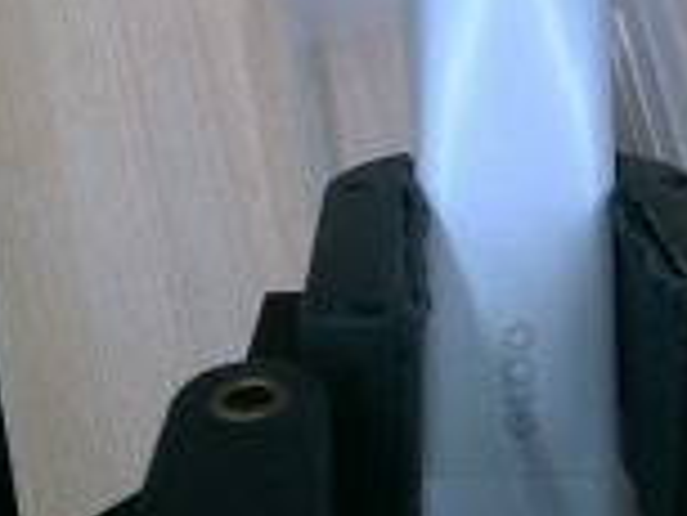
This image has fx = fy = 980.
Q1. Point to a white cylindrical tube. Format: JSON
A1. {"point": [505, 78]}

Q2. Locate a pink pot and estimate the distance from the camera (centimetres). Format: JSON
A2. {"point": null, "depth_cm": null}

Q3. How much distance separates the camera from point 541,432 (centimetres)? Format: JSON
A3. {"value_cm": 8.9}

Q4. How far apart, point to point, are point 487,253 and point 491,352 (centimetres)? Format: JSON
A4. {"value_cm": 0.9}

